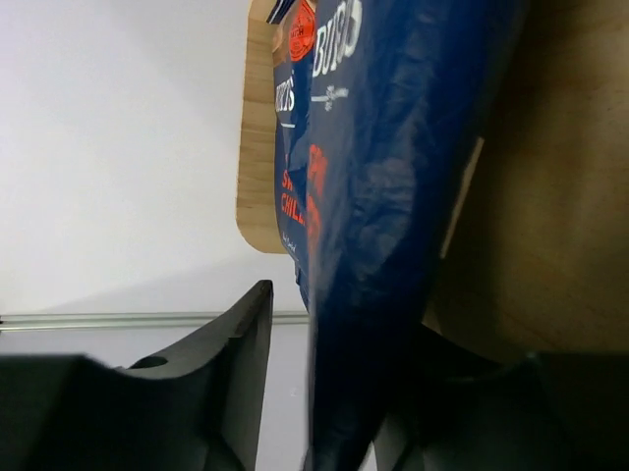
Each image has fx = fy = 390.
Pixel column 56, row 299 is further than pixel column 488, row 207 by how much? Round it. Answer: about 70 centimetres
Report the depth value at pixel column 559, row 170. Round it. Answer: about 8 centimetres
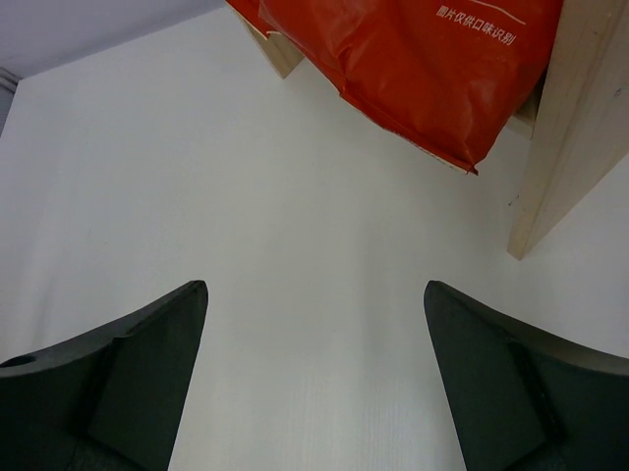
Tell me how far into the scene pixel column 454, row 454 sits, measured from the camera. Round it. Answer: about 33 centimetres
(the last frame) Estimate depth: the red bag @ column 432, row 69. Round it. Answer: about 15 centimetres
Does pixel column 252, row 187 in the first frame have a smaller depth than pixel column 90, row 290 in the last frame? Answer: yes
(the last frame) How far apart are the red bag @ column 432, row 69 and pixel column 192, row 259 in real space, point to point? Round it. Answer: about 42 centimetres
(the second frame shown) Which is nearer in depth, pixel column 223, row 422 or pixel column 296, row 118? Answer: pixel column 223, row 422
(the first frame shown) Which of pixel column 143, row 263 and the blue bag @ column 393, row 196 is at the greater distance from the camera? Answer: pixel column 143, row 263
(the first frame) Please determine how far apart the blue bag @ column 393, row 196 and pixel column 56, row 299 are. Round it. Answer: about 94 centimetres
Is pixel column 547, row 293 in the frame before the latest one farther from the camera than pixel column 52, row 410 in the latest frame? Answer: yes
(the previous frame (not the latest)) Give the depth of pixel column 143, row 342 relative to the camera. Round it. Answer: about 92 centimetres
